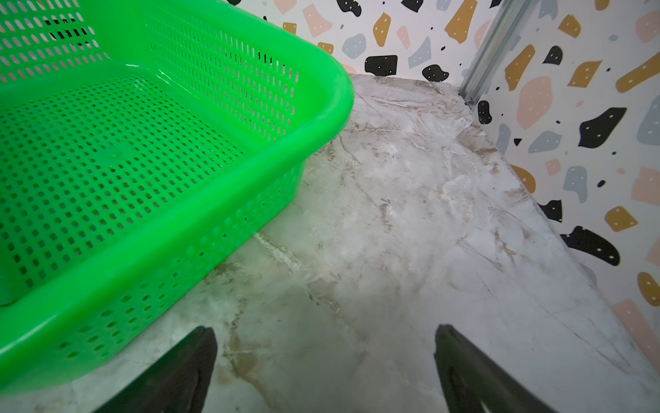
To center the gripper on the green basket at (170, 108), go left or right? Reply in plain English.

To line up with the green basket, the gripper must shift left.

find the forward offset of the green basket from the fingertips along the tool axis
Reply in plain English.

Projected onto the approach axis, the distance from the fingertips to the green basket comes to 21.4 cm.

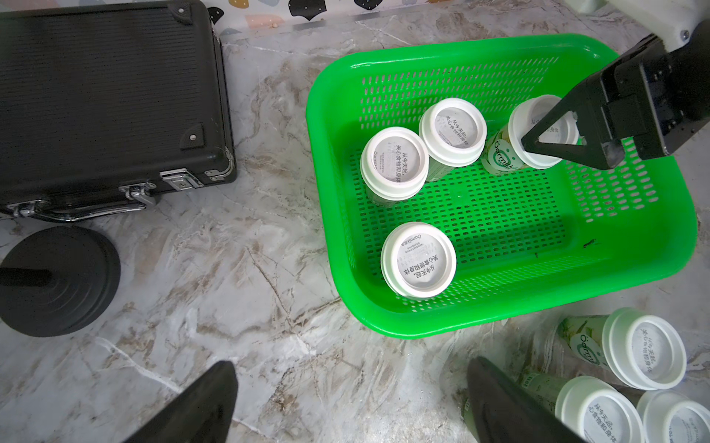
To center the gripper on the round black stand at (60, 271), go left or right? Reply in plain English.

To line up with the round black stand, the gripper must shift left.

find the forward offset of the black case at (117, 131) from the fingertips along the tool axis
Reply in plain English.

Projected onto the approach axis, the distance from the fingertips to the black case comes to 21.0 cm.

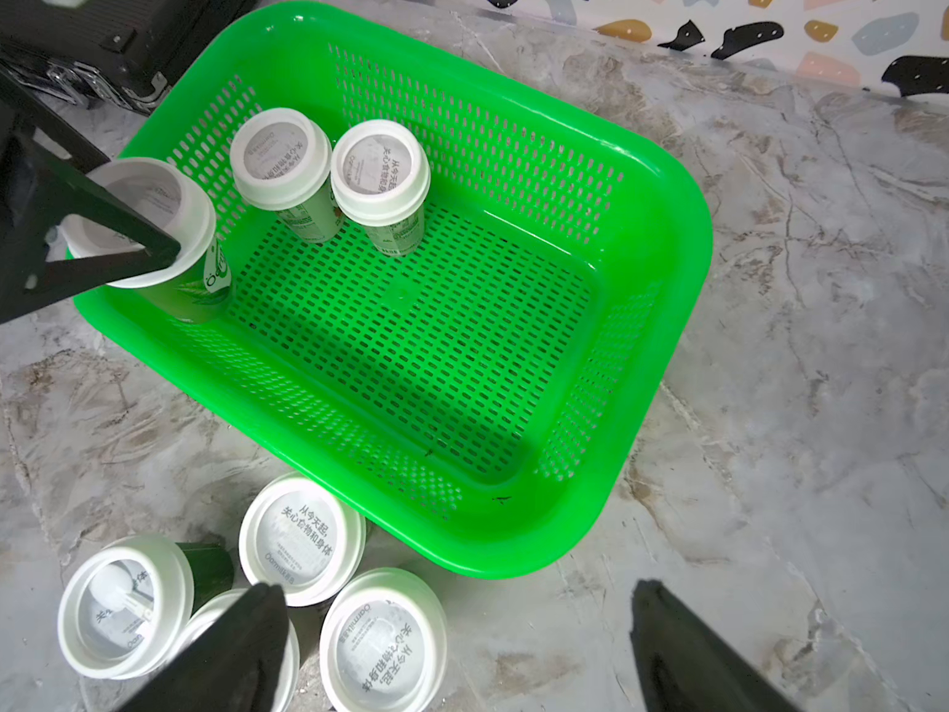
find the forward offset of the green basket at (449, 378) from the fingertips along the tool axis
Reply in plain English.

Projected onto the approach axis, the distance from the fingertips to the green basket comes to 22.7 cm.

